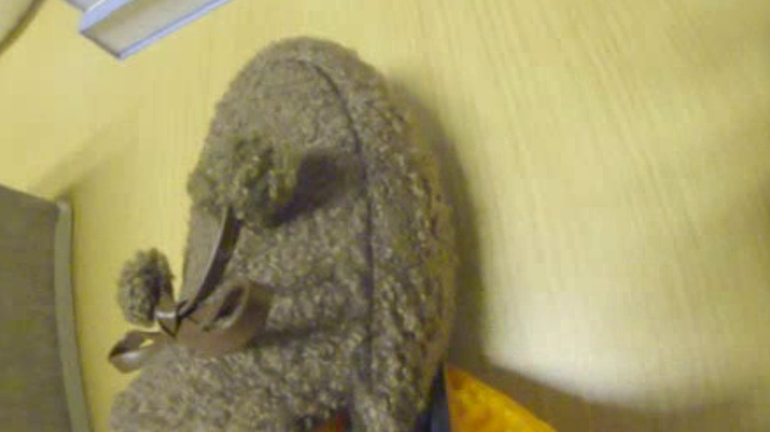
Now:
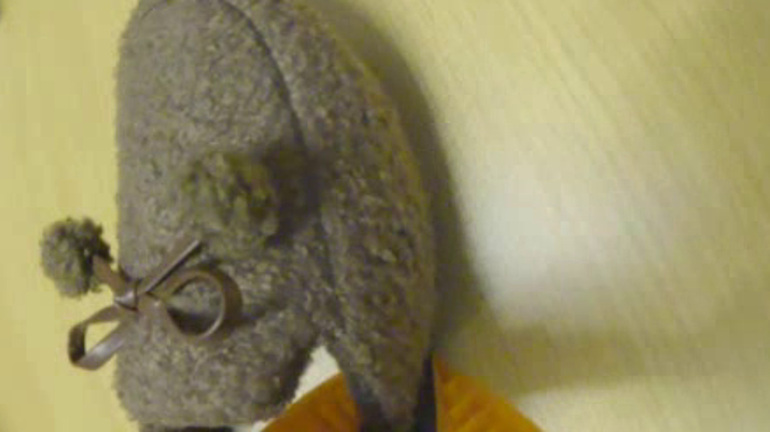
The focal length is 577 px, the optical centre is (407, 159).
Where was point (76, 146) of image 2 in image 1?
[572, 69]
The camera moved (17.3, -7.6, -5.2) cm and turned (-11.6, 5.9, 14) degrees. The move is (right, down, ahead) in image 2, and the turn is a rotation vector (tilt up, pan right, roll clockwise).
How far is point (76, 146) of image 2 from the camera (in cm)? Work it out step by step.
Same point in image 1: (572, 69)
Lens distortion: too large to triangulate
Depth ≈ 23.3 cm
